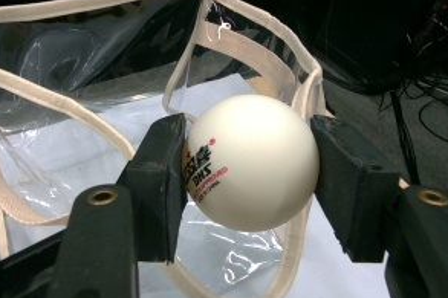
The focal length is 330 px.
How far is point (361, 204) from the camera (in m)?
0.07
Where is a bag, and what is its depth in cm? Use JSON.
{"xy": [54, 75], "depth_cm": 28.3}
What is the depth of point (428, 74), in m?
1.68
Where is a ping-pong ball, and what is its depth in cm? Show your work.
Position in the image: (249, 147)
Opposite edges: (184, 163), (318, 163)
Apparent span = 318 - 184 = 134 px
True span ≈ 3.7 cm
Depth = focal length · true span / apparent span = 330 · 3.7 / 134 = 9.1 cm
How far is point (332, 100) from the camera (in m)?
1.51
